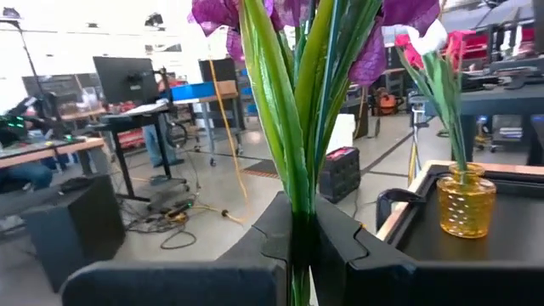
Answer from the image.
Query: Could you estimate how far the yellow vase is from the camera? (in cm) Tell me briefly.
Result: Depth: 39.1 cm.
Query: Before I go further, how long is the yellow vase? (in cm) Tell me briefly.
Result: Around 9.9 cm long.
